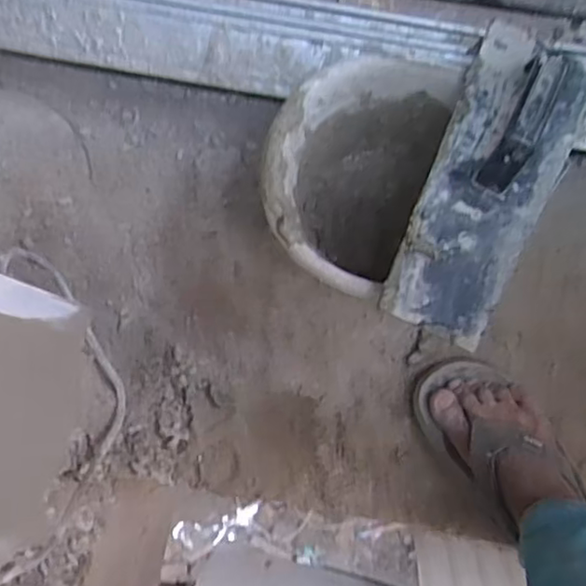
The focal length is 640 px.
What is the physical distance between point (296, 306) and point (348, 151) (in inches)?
7.17

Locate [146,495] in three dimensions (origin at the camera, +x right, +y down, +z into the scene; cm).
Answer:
(-19.7, 27.2, 88.8)

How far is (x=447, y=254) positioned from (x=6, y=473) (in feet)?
1.27

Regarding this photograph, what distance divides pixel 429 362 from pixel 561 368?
0.14 metres

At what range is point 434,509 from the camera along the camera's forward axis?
0.65m

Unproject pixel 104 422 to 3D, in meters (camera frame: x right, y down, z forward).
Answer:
(-0.198, 0.136, 0.696)

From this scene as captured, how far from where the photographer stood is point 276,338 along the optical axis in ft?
2.35

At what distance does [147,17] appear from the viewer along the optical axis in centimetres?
67.9

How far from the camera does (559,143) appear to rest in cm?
56.4

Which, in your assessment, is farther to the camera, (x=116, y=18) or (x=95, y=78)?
(x=95, y=78)

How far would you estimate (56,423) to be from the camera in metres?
0.57

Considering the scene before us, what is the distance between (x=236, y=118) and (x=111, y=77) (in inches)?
6.46

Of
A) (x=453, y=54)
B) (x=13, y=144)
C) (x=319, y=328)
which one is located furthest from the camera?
(x=13, y=144)

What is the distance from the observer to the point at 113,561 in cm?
81.0

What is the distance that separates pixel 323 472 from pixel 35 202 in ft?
1.46

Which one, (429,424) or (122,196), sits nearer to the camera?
(429,424)

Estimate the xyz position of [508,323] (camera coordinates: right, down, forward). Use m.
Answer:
(0.232, 0.033, 0.685)

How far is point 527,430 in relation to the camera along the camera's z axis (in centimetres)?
63.2

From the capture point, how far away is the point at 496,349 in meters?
0.68

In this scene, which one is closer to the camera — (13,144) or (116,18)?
(116,18)

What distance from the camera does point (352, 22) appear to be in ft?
2.22

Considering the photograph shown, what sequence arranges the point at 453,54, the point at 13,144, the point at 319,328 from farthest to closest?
the point at 13,144 → the point at 319,328 → the point at 453,54

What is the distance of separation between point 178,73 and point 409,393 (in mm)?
427
